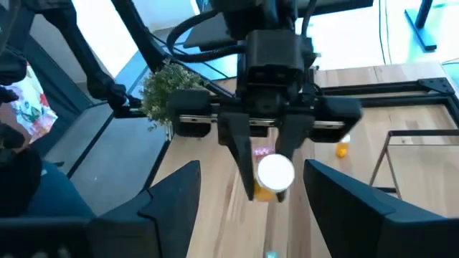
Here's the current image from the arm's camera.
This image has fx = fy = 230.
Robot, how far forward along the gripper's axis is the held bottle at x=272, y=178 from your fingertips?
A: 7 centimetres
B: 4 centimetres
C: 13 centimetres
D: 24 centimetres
B: 4 centimetres
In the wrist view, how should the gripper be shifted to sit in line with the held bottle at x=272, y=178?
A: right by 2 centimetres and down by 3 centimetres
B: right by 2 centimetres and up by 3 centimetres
A: right by 2 centimetres and down by 3 centimetres
